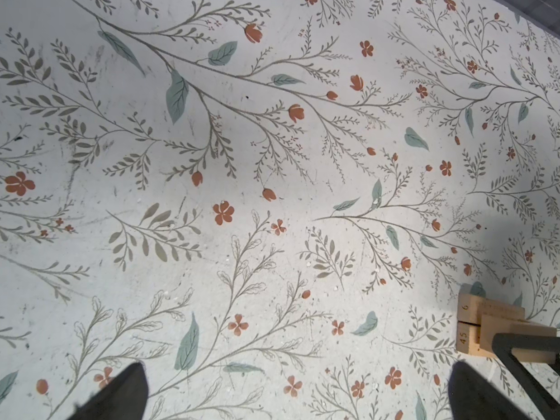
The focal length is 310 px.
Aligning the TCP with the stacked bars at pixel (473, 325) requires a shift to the right.
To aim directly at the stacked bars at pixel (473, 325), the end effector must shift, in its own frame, down.
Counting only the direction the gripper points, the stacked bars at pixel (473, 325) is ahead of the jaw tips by 14.9cm.
